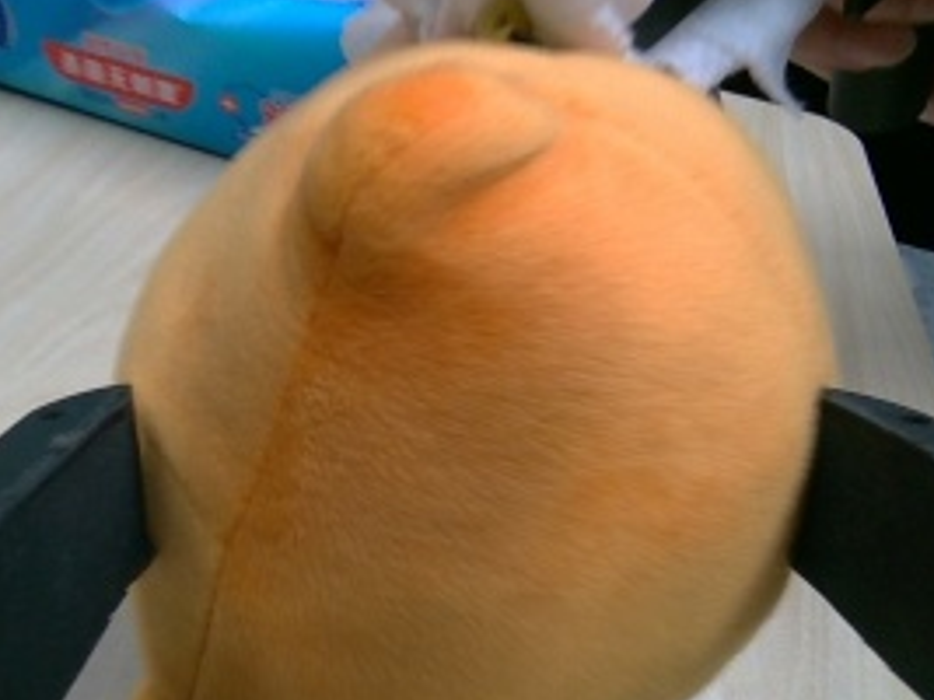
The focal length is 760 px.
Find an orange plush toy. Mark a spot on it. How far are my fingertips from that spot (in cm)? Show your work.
Where the fingertips would meet: pixel (463, 421), depth ~ 11.4 cm
Orange plush toy: pixel (477, 358), depth ~ 7.4 cm
Ahead = object depth - fingertip depth = 7.4 - 11.4 = -4.0 cm
Right of the fingertips ~ -0.2 cm
Down from the fingertips ~ -0.9 cm
Distance = sqrt(ahead**2 + right**2 + down**2) = sqrt((-4.0)**2 + (-0.2)**2 + (-0.9)**2) = 4.1 cm
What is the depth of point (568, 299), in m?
0.073
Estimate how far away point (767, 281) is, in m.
0.084
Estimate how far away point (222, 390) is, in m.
0.083
